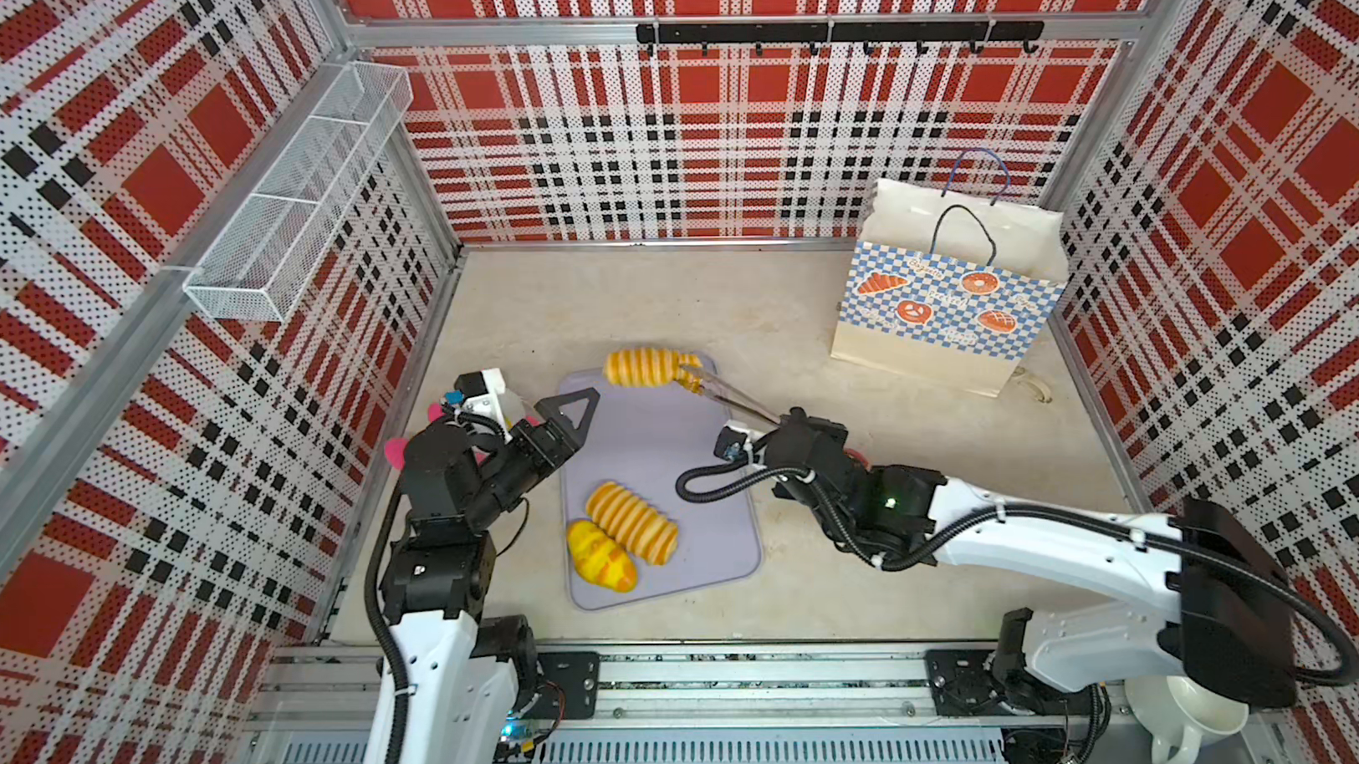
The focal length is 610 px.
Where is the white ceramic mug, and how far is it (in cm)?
(1182, 756), 64.4 cm
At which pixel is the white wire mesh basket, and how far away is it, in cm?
(258, 268), 69.2 cm
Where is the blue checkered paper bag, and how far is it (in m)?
(950, 283), 0.865 m
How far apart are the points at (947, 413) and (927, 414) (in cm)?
3.1
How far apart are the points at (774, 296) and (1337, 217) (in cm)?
75.7
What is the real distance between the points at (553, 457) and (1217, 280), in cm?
87.7
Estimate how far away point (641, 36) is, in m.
0.90
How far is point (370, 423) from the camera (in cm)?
99.4
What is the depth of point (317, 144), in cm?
85.6
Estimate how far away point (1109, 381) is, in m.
1.04
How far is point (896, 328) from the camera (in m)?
0.95
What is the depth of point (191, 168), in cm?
66.5
